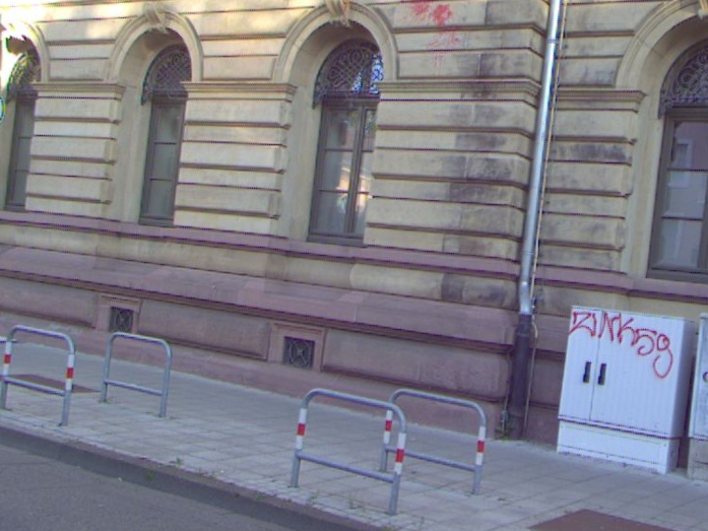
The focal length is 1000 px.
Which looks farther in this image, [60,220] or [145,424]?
[60,220]

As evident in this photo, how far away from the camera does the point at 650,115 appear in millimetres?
10299

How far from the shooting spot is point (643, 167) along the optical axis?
33.7 feet

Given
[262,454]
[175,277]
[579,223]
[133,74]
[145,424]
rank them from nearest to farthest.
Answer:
[262,454] → [145,424] → [579,223] → [175,277] → [133,74]

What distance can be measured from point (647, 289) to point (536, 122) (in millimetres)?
2071

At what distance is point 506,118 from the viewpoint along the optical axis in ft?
34.3

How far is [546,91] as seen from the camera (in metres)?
10.5

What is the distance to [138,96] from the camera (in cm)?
1462

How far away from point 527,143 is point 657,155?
138 centimetres

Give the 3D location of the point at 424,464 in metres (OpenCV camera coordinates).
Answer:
(0.59, 1.60, 8.27)

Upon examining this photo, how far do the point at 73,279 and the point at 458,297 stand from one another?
20.0ft

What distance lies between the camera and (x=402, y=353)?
10.8 m

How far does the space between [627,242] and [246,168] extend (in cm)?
498

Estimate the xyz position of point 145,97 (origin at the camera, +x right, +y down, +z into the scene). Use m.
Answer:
(-2.86, -2.25, 14.60)

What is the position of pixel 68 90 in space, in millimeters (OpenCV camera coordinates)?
(-3988, -2369, 14919)

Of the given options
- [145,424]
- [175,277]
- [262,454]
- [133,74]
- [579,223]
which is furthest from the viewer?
[133,74]

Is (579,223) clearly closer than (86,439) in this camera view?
No

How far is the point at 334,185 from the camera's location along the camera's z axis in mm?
13198

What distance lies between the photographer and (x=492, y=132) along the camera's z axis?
1060 cm

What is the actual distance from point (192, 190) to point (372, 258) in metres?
3.08

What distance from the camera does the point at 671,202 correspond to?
1028cm

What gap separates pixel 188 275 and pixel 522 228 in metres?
4.69

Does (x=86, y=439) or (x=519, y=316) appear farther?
(x=519, y=316)
